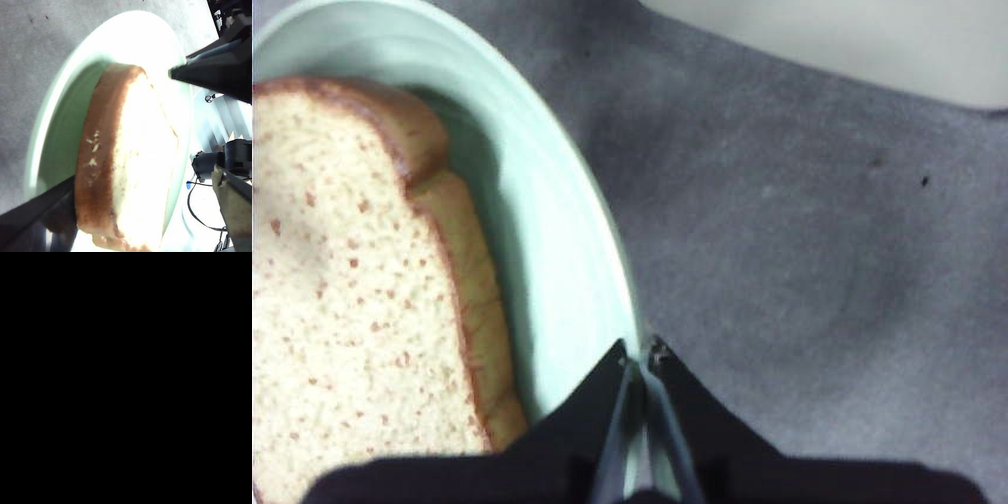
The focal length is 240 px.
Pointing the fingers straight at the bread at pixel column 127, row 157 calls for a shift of 1.1 centimeters to the left and 2.0 centimeters up.
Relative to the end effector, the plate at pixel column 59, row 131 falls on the left.
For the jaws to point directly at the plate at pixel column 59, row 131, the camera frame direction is up.
